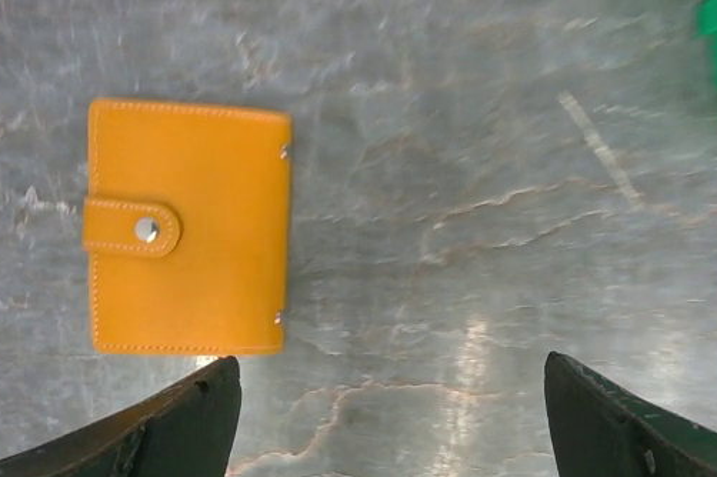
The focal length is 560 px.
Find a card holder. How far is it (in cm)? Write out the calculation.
Position in the image: (184, 226)
Edges: (181, 353), (190, 105)
Apparent size = sqrt((190 - 181)^2 + (353 - 105)^2) = 248 px
Real size: about 10.3 cm
Distance from the camera = focal length * real size / apparent size = 560 * 10.3 / 248 = 23.3 cm
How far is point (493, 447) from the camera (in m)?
0.281
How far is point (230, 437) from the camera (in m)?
0.139
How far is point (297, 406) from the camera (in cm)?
26.5
